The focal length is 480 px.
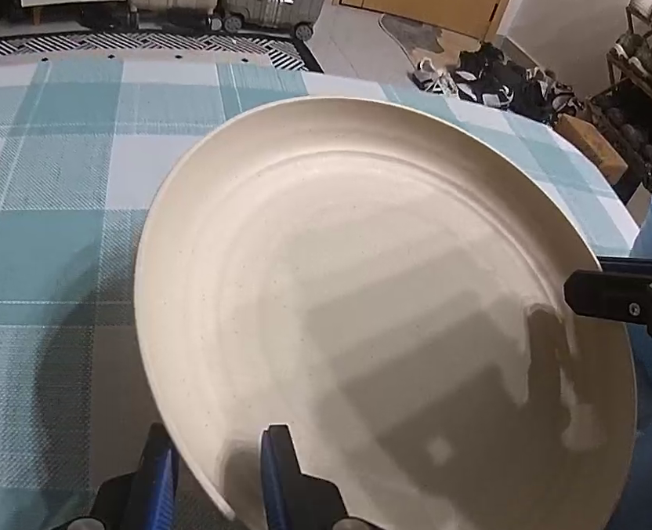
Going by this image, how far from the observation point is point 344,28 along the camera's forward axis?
220.5 centimetres

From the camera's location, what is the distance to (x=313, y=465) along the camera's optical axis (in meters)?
0.146

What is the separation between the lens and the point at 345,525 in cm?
7.5

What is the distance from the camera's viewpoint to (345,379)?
16.8cm

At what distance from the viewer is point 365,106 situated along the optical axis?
0.226 meters

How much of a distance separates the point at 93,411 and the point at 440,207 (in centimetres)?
19.0

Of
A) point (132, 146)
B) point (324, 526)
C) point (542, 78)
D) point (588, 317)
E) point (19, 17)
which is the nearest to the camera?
point (324, 526)

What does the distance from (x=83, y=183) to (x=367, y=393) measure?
0.737 ft

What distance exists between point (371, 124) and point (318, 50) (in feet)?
6.151

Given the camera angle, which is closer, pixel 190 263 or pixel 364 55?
pixel 190 263

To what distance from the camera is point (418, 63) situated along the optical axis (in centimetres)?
203.1

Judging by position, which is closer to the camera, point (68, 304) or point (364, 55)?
point (68, 304)

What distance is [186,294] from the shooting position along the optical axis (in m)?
0.154

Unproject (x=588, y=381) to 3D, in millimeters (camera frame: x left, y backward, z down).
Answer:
(-131, -204, 51)

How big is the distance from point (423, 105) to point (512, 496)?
1.366 ft

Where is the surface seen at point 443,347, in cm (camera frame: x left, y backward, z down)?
(-4.9, -19.1, 3.2)

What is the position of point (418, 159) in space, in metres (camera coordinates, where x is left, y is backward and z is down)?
(-0.048, -0.238, -0.053)

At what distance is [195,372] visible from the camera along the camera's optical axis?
144 millimetres

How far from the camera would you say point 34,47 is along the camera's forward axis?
1.419m

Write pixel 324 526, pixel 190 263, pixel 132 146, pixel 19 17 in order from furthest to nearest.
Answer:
pixel 19 17 > pixel 132 146 > pixel 190 263 > pixel 324 526

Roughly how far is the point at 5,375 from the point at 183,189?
5.05 inches

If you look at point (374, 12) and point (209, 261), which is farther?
point (374, 12)
